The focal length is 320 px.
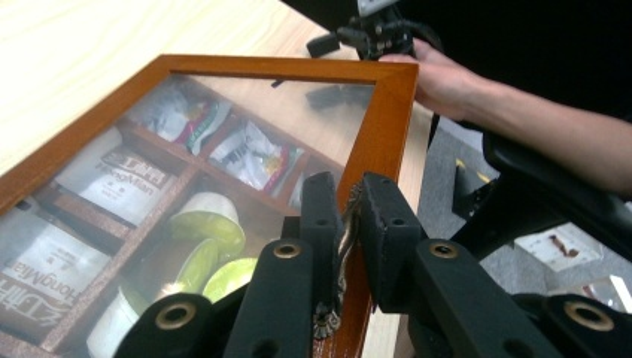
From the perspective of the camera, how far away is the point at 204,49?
0.356m

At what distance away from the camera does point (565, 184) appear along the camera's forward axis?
14.58 inches

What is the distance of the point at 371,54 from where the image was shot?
1.177 ft

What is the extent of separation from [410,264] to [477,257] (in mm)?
506

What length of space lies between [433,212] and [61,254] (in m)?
1.340

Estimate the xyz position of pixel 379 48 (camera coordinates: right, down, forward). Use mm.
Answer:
(70, -140, 348)

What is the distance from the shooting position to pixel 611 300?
1.135 meters

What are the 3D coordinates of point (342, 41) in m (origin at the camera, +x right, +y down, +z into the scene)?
(0.034, -0.172, 0.403)

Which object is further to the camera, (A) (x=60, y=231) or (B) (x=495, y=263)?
(B) (x=495, y=263)

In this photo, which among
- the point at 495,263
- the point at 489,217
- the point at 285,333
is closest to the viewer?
the point at 285,333

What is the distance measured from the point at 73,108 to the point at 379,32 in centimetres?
28.7

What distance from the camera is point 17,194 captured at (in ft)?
0.586

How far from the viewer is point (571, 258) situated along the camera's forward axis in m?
1.359

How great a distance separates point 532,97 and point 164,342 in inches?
16.47

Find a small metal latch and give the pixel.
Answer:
(343, 227)

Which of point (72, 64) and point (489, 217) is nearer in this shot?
point (72, 64)

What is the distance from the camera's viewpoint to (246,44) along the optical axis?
0.391 meters

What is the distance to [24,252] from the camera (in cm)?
16.5
